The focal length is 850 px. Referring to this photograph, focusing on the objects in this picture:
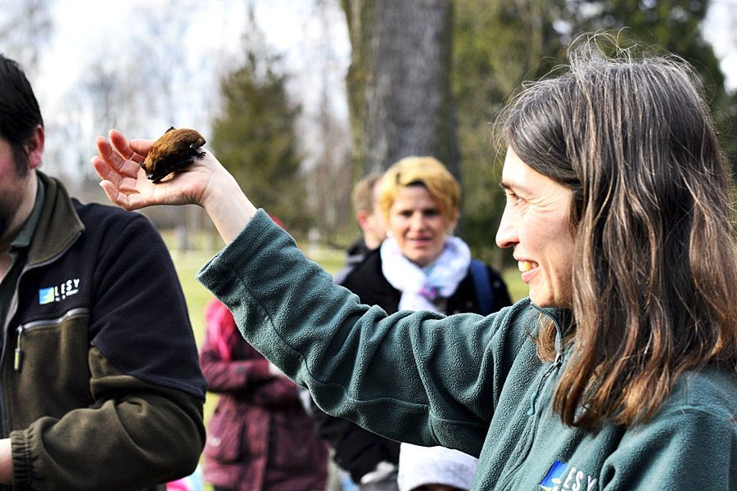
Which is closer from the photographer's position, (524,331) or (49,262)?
(524,331)

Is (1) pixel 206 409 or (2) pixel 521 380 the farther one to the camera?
(1) pixel 206 409

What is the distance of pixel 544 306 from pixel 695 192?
35 centimetres

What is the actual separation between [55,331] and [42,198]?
468mm

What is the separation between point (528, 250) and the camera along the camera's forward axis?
5.42 feet

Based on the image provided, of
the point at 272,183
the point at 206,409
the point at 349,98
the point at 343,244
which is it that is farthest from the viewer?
the point at 343,244

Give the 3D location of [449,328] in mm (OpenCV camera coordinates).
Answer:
(193, 196, 2014)

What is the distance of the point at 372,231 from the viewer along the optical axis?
5.34 m

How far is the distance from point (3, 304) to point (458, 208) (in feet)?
8.40

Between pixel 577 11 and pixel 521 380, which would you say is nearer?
pixel 521 380

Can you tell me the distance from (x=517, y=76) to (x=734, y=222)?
19278 mm

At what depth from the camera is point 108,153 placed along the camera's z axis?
210 centimetres

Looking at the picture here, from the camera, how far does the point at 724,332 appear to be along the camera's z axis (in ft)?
4.79

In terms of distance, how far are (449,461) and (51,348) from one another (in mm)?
1307

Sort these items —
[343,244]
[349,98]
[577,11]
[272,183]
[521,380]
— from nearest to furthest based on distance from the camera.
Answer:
[521,380] → [349,98] → [577,11] → [272,183] → [343,244]

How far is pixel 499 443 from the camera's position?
1.75m

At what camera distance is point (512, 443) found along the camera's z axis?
173 cm

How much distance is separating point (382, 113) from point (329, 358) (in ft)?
14.7

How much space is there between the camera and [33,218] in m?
2.50

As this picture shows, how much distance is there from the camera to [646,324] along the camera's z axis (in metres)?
1.49

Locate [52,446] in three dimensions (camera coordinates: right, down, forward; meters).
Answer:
(-0.82, 0.52, 2.21)

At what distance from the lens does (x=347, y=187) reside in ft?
164

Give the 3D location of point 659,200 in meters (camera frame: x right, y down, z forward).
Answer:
(0.52, -0.08, 1.51)
